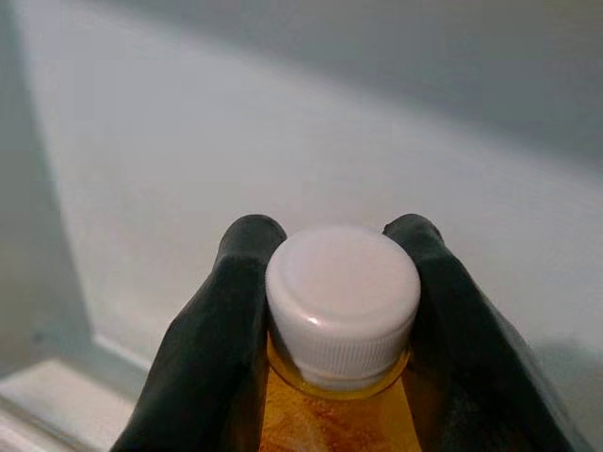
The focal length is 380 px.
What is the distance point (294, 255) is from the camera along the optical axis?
71 millimetres

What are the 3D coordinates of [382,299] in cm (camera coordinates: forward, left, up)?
(6.4, -1.4, -1.3)

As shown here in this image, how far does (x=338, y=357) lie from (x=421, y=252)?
0.027 meters

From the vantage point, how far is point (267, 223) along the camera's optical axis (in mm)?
88

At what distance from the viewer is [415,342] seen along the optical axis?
0.225 feet

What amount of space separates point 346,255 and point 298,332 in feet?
0.058

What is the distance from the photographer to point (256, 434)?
63mm

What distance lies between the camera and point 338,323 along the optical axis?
0.199ft

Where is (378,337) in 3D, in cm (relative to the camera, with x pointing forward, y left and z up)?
(6.2, -1.3, -1.9)

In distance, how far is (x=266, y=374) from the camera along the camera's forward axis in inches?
2.64

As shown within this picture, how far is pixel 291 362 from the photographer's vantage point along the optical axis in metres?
0.067

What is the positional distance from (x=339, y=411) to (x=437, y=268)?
3.3 centimetres

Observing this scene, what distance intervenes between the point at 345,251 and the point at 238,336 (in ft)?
0.086

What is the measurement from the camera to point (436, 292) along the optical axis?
6.6 cm

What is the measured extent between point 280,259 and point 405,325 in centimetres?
2.5

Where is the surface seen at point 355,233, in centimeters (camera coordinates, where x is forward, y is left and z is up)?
(7.7, -1.1, -0.2)

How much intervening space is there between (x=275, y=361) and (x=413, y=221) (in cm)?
4.7

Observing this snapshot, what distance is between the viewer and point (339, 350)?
6.2 centimetres
